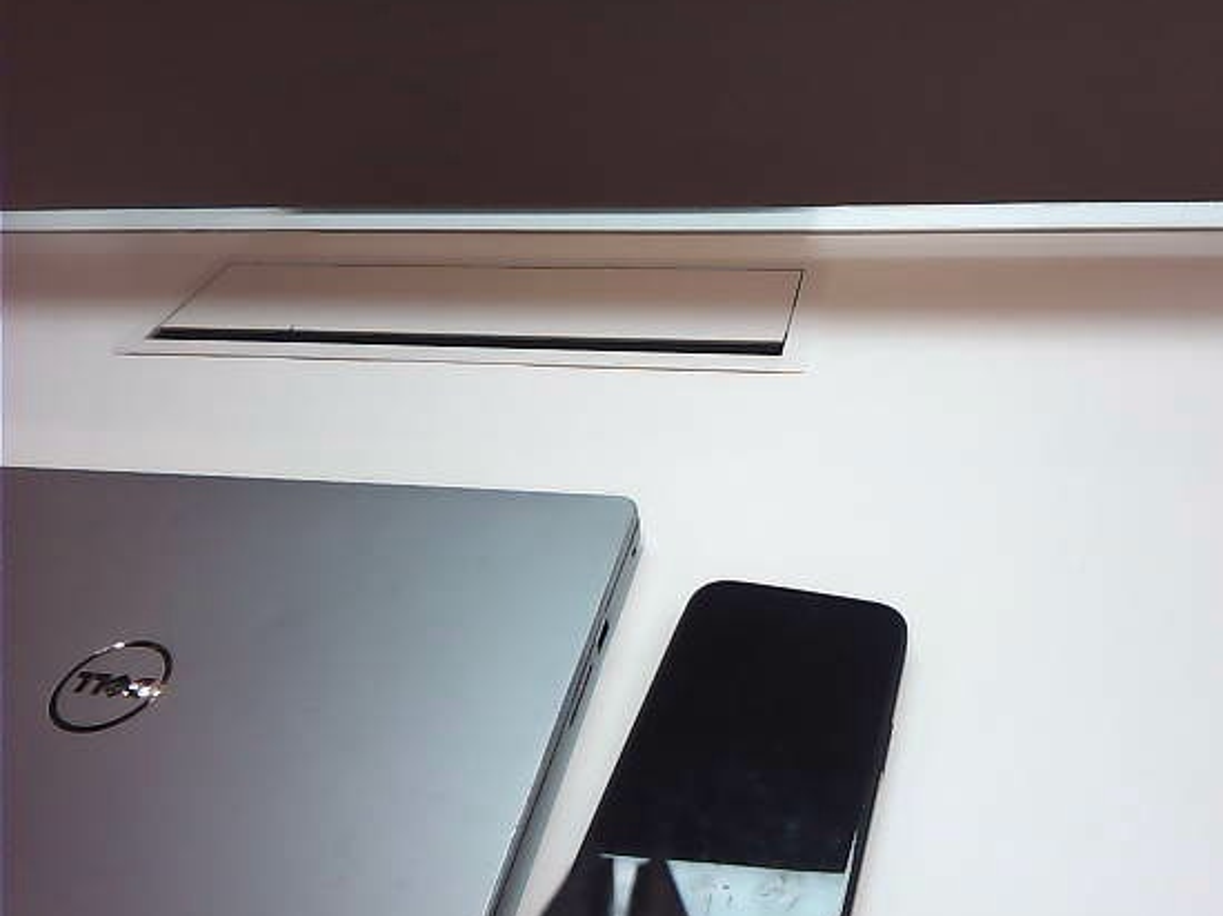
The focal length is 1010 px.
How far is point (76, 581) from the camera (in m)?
0.40
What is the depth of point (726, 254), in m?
0.62
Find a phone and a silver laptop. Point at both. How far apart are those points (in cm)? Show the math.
Phone: at (743, 781), depth ~ 31.4 cm
Silver laptop: at (294, 697), depth ~ 34.3 cm
Offset in the image plane ~ 15.3 cm
Depth offset = 34.3 - 31.4 = 2.9 cm
Distance = sqrt(offset in the image plane**2 + depth offset**2) = sqrt(15.3**2 + 2.9**2) = 15.6 cm
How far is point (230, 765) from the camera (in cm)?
32.3
